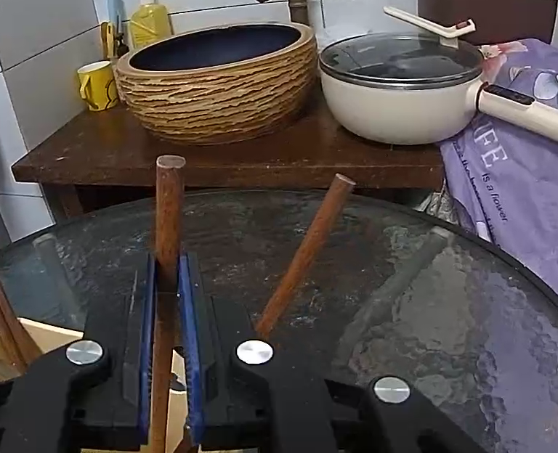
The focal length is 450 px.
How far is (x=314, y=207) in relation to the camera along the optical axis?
0.59m

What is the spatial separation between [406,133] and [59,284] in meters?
0.53

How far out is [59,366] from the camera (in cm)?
7.3

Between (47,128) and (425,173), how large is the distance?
0.79 m

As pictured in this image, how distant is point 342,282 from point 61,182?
1.912 feet

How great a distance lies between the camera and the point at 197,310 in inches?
3.80

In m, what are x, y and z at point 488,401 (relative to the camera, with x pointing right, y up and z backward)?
(0.185, -0.152, -0.331)

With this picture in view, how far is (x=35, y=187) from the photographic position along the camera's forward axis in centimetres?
88.2

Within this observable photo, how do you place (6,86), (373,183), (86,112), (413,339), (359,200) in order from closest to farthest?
(413,339)
(359,200)
(373,183)
(6,86)
(86,112)

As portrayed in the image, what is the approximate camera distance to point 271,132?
77.6 centimetres

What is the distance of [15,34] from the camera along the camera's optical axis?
740mm

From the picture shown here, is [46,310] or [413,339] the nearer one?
[413,339]

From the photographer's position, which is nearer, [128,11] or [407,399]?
[407,399]

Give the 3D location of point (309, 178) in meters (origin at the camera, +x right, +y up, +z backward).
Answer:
(0.047, 0.071, -0.674)

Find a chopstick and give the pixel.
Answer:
[168,204]

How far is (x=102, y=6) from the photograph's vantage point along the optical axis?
1002mm

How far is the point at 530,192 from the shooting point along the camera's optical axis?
585mm

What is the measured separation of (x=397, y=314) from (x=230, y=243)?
0.22 meters
